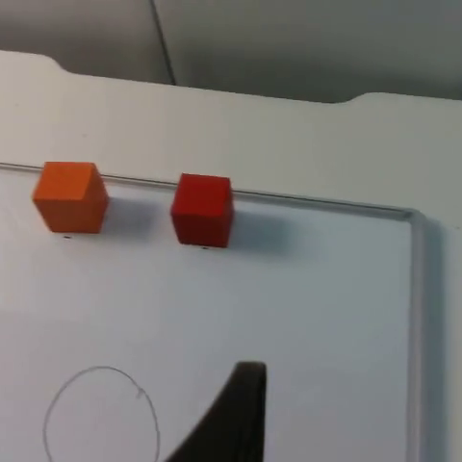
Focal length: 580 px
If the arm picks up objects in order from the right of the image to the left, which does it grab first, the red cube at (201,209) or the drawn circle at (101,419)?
the red cube
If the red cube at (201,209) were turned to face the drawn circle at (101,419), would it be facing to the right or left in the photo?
left
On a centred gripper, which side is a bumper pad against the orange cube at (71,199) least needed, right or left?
right
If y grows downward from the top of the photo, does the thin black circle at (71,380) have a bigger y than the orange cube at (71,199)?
yes
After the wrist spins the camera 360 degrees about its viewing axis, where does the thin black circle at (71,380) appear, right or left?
left
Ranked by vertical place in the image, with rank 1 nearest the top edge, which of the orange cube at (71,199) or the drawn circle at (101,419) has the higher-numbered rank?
the drawn circle
